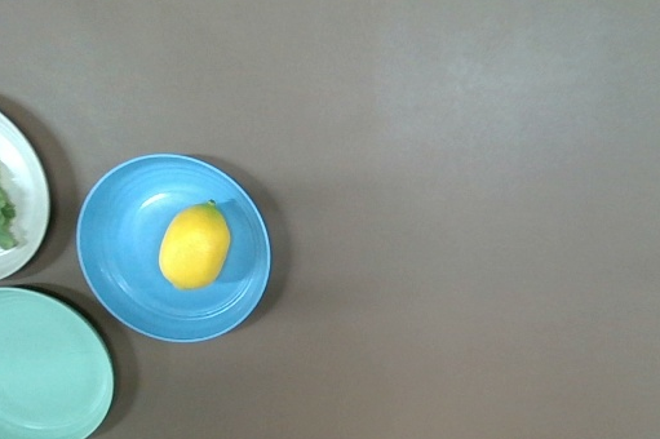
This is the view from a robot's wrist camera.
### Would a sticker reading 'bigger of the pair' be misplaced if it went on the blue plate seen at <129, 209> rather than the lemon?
no

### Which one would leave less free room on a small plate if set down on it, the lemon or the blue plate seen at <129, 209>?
the blue plate

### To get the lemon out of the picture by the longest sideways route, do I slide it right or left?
right

